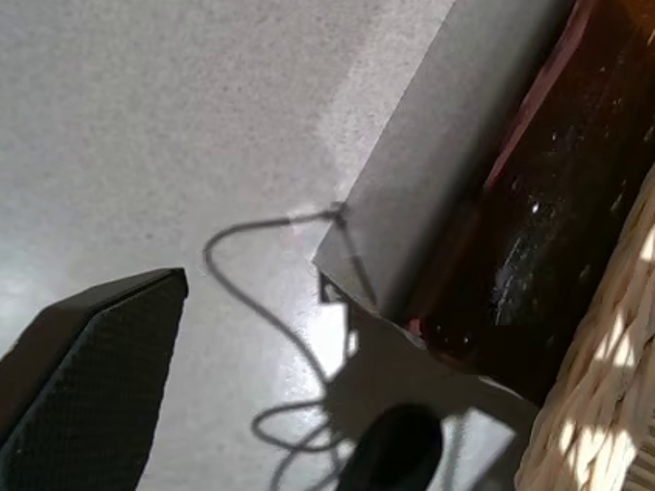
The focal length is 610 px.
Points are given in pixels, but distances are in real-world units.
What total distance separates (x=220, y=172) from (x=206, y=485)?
0.892ft

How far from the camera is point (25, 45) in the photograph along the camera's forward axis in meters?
0.563

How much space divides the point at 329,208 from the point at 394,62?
0.469 feet

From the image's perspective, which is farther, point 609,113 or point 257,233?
point 257,233

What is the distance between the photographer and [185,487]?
535mm

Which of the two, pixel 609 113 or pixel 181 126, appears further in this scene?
pixel 181 126

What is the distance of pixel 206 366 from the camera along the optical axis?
54.0 centimetres

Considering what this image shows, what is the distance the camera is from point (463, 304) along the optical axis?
17.7 cm

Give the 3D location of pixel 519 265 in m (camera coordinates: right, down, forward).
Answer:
(0.056, 0.006, 0.174)

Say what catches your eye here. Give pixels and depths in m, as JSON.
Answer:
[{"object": "grey floor", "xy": [118, 41], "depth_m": 0.557}]

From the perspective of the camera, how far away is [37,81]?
56.1cm

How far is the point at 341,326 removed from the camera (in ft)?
1.749

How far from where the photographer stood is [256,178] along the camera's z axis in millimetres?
544

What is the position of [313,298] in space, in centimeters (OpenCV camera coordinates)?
(-1.1, 4.6, 53.6)

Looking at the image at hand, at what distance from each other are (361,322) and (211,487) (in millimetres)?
191

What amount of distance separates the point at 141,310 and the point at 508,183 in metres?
0.120

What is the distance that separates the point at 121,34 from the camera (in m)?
0.557
